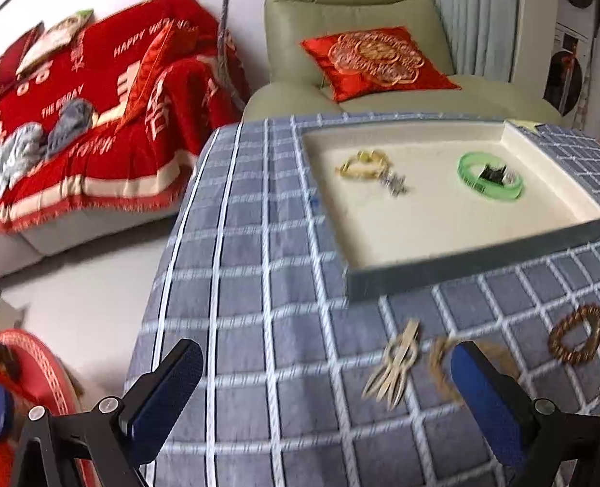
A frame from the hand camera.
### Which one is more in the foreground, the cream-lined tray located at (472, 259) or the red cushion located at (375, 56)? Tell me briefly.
the cream-lined tray

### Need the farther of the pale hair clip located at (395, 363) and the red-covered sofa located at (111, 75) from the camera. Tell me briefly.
the red-covered sofa

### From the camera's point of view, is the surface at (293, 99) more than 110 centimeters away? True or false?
false

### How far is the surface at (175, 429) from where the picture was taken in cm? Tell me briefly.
Looks like 14.1 centimeters.

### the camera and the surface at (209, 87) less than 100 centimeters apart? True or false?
true

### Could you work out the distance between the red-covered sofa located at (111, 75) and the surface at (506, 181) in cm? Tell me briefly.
roughly 155.1 centimeters

